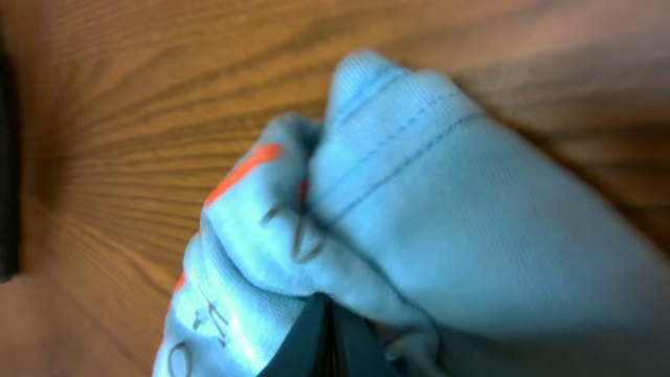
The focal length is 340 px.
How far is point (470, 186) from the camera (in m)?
0.080
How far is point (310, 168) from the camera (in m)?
0.102
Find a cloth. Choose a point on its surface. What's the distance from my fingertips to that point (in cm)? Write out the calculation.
Where the fingertips would meet: pixel (331, 311), depth ~ 9.5 cm
Cloth: pixel (394, 208), depth ~ 8.8 cm
Ahead = object depth - fingertip depth = 8.8 - 9.5 = -0.7 cm
Right of the fingertips ~ 1.6 cm
Down from the fingertips ~ -2.9 cm
Straight-line distance = sqrt(ahead**2 + right**2 + down**2) = sqrt((-0.7)**2 + 1.6**2 + (-2.9)**2) = 3.4 cm
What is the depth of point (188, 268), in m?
0.112
